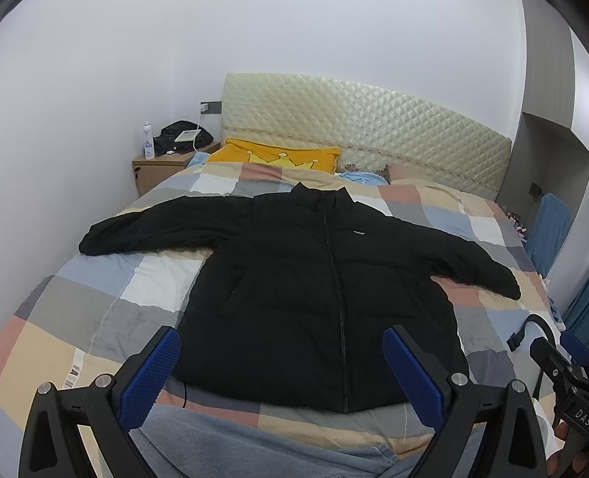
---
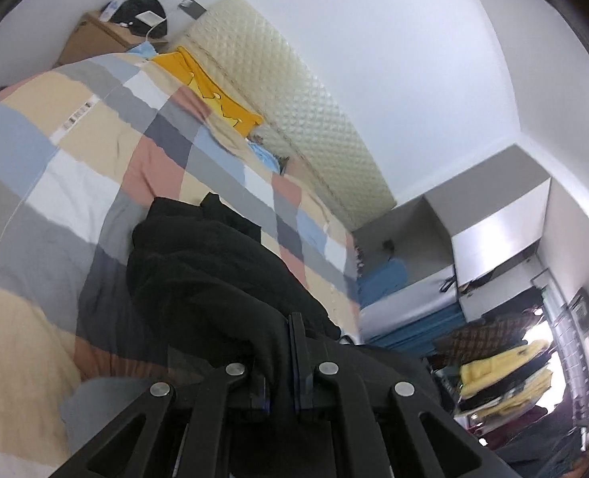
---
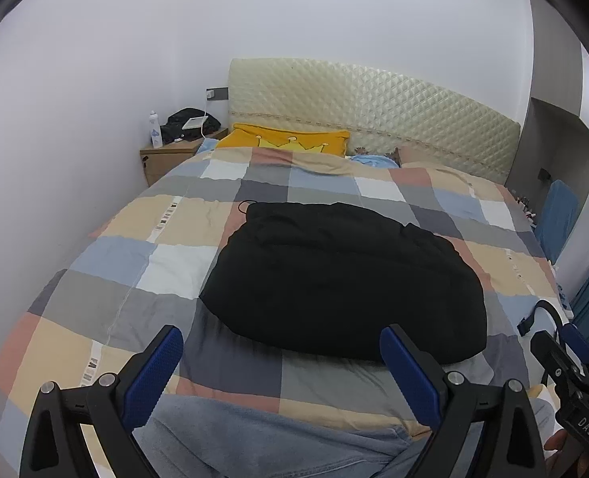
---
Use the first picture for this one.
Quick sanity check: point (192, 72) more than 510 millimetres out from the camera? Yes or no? Yes
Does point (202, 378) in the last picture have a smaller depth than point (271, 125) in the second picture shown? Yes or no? Yes
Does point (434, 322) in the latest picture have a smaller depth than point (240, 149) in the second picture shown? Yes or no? Yes
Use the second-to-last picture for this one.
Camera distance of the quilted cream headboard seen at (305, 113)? 1253 millimetres
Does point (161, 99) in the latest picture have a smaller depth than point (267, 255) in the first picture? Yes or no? No
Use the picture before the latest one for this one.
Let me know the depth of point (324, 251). 1297 millimetres
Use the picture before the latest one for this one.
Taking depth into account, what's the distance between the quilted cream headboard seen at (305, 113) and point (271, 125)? 201 millimetres
